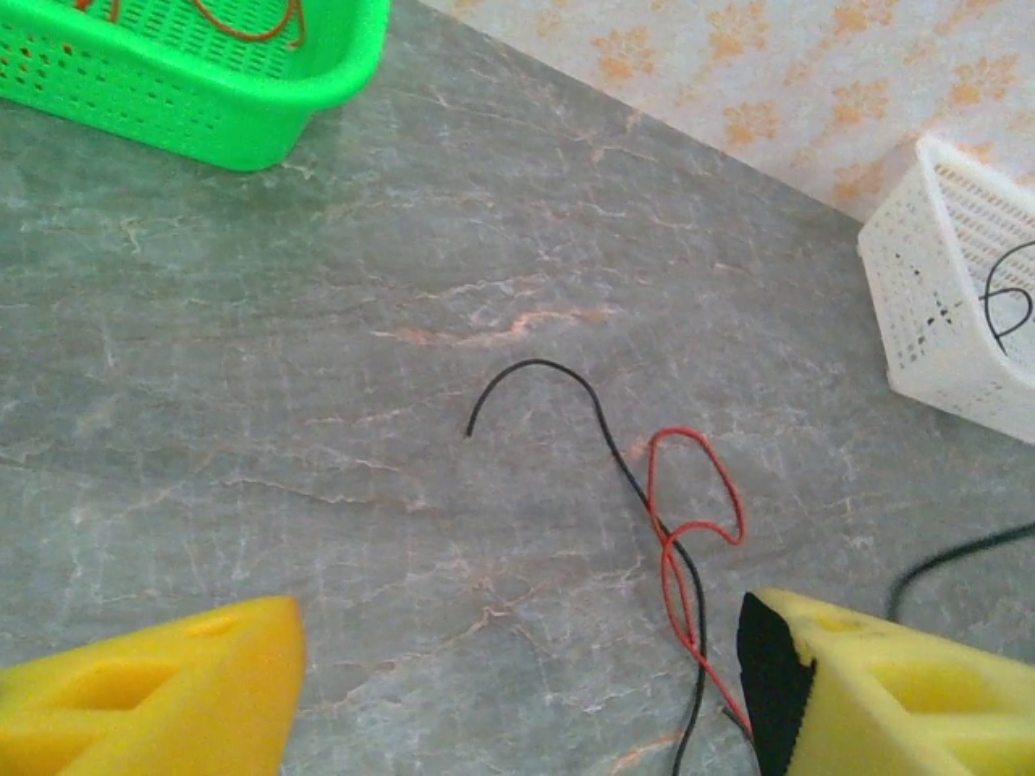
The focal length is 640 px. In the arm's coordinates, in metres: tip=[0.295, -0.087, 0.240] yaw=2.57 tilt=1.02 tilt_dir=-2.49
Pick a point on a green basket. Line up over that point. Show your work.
Green basket: at (159, 80)
Spot straight below the gripper: (272, 687)
Gap right in the picture ≈ -0.103 m
Gap up in the picture ≈ 0.250 m
Picture right, in the arm's axes = (cos(yaw), sin(yaw)) = (cos(2.57), sin(2.57)) = (-0.841, 0.541)
Picture up, in the arm's axes = (-sin(yaw), cos(yaw)) = (-0.541, -0.841)
Move = gap right × picture right + gap up × picture up = -0.103 × (-0.841, 0.541) + 0.250 × (-0.541, -0.841) = (-0.049, -0.266) m
New position = tip + move = (0.295, -0.087) + (-0.049, -0.266) = (0.246, -0.353) m
Length of the move = √((-0.049)² + (-0.266)²) = 0.270 m
Already lined up (within 0.02 m)? 0.270 ≥ 0.02, so no
